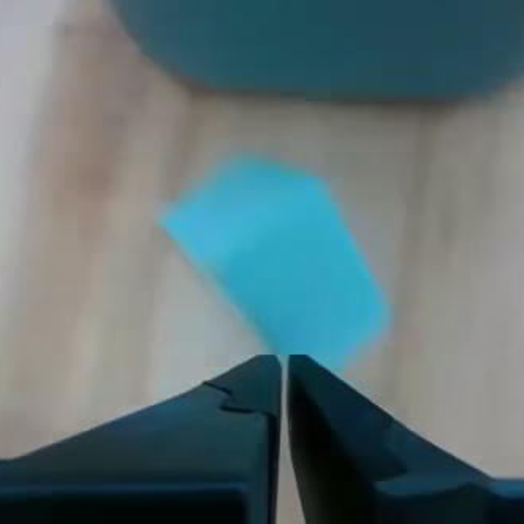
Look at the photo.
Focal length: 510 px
fingertip distance (the cyan cube) (meters) = 0.03
